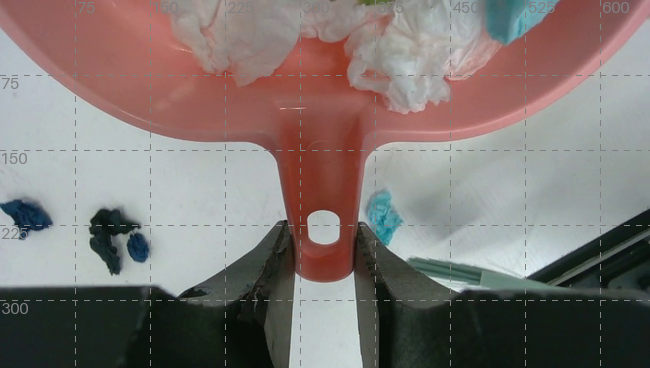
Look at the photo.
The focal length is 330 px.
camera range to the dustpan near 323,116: 9.8 cm
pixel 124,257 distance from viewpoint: 42.7 cm
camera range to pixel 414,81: 9.4 cm
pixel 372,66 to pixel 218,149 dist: 32.0 cm
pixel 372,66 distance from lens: 9.5 cm
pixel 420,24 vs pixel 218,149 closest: pixel 420,24
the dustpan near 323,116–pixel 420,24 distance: 3.6 cm
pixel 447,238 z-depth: 38.0 cm
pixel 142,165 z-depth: 39.5 cm
